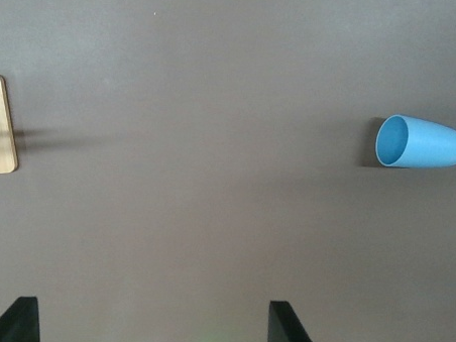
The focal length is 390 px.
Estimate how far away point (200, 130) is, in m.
0.638
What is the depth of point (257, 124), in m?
0.633
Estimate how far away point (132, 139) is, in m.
0.644
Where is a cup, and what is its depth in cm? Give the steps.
Position in the image: (422, 142)
Edges: (421, 119), (421, 167)
Size in the image = 167 - 119 = 48 px
Real size ≈ 7.2 cm
Depth = focal length × real size / size in the image = 390 × 7.2 / 48 = 58.5 cm
